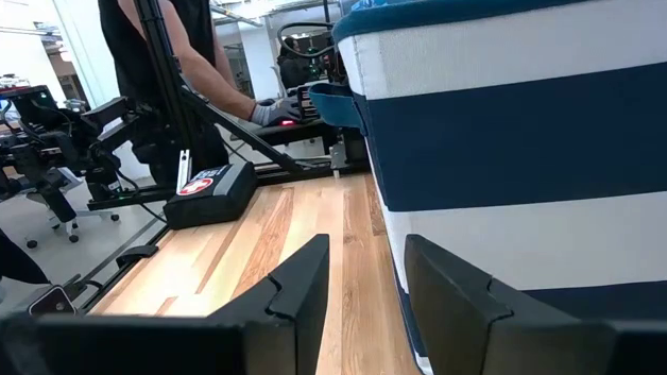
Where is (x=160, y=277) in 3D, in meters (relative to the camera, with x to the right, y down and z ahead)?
(-0.239, 0.125, 0.474)

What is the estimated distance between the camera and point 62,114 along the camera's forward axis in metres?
0.676

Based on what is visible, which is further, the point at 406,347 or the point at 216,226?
the point at 216,226

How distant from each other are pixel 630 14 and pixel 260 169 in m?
0.733

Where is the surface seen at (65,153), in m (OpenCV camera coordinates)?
(-0.505, -0.064, 0.644)

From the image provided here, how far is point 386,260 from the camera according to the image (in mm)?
431

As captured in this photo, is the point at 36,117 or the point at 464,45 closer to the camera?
the point at 464,45

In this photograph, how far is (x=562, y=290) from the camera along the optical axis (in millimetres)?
207

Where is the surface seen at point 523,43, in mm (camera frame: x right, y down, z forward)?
(79, -60, 141)

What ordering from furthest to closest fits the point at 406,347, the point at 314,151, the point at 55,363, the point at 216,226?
the point at 314,151 → the point at 216,226 → the point at 406,347 → the point at 55,363

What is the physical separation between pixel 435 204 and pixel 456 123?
0.047 m

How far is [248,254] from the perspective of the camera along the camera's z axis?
501 millimetres

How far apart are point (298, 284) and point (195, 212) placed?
59.1cm

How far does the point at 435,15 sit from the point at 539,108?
0.063 metres

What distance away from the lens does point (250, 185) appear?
711 mm

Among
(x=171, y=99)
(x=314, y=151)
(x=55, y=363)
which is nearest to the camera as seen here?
(x=55, y=363)

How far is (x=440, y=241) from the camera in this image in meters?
0.201

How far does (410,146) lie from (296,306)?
0.131 m

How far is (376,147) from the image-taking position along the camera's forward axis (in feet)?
0.592

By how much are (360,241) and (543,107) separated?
35.2 cm

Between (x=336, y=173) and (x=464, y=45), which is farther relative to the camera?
(x=336, y=173)

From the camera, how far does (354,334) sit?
0.325 metres

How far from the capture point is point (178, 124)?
741mm
